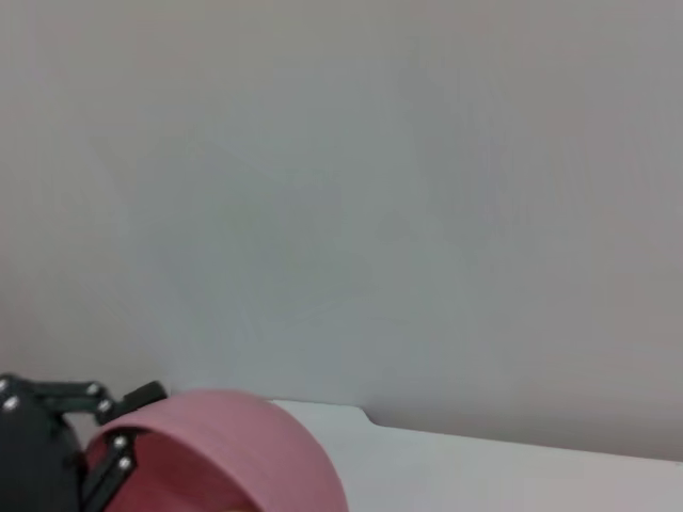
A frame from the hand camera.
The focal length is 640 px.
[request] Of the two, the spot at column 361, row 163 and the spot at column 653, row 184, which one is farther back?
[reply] the spot at column 361, row 163
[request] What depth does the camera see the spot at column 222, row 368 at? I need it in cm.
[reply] approximately 78.7 centimetres
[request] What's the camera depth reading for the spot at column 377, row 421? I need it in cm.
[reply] approximately 65.3 centimetres
